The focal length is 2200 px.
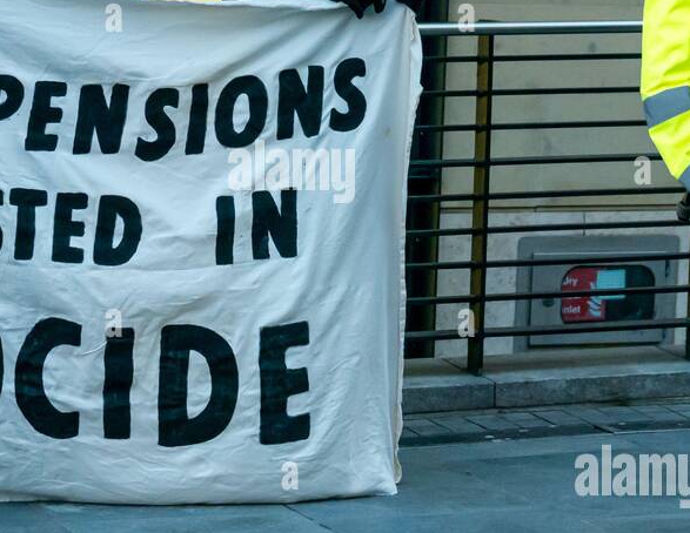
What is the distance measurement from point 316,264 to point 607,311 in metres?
3.28

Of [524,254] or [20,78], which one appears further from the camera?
[524,254]

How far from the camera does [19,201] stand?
23.5ft

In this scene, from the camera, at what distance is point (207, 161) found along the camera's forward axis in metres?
7.33

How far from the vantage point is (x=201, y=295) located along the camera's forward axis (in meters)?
7.30

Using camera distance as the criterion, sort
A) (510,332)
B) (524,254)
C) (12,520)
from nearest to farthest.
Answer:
(12,520) → (510,332) → (524,254)

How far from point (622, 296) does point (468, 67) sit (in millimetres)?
1372

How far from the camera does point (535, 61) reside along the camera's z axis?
413 inches

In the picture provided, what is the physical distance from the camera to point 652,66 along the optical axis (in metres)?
4.95

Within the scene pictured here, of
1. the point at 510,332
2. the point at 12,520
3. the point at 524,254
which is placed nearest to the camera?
the point at 12,520

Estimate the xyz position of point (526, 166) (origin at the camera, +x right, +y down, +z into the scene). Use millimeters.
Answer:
(861, -479, 10494)

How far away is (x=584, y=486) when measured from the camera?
7.80m

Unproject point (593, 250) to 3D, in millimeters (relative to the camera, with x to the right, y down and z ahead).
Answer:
(1188, -76, 10579)

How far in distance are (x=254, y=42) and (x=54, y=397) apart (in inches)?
53.4

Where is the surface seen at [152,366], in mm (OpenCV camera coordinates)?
(-637, 332, 7267)

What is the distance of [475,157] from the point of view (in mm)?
9048

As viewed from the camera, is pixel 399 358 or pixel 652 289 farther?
pixel 652 289

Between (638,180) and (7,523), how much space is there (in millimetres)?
4384

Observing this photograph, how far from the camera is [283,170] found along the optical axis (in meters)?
7.40

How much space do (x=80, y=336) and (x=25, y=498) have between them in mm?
565

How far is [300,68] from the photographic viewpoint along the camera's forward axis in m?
7.41

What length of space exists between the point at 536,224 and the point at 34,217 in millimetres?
3677
